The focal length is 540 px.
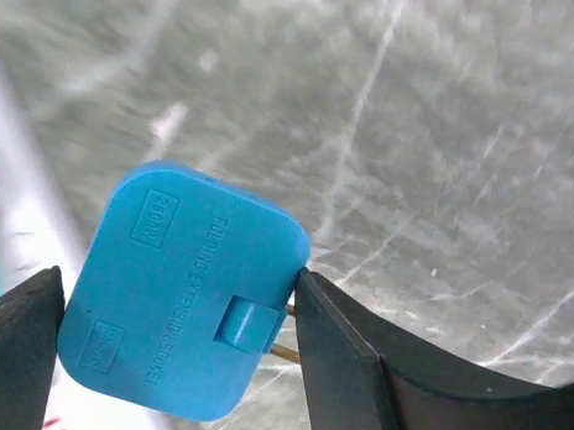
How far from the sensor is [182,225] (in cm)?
13.7

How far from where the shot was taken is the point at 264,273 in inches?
5.67

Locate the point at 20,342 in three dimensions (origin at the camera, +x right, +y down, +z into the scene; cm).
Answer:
(-5.6, 2.7, 10.6)

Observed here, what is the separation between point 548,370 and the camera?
278 mm

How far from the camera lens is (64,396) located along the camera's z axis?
23.3 cm

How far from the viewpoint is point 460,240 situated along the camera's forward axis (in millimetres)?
274

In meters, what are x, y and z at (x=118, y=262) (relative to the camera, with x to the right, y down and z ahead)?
(-0.044, 0.012, 0.135)

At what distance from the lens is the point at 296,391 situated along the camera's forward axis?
0.890ft

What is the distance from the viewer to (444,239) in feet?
0.899

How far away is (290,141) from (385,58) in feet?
0.199

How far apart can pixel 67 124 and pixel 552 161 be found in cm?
23.8

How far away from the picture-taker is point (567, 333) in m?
0.278

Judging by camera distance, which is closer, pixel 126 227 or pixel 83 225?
pixel 126 227

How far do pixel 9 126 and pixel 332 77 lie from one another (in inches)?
6.15

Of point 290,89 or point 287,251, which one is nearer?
point 287,251

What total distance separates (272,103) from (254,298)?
0.146 meters

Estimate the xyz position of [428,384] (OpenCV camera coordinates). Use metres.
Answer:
(0.018, 0.022, 0.073)

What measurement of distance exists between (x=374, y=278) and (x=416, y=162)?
60mm

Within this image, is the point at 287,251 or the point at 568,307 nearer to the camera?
the point at 287,251

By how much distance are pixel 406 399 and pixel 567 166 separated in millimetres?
240

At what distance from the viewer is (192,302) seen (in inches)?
5.54
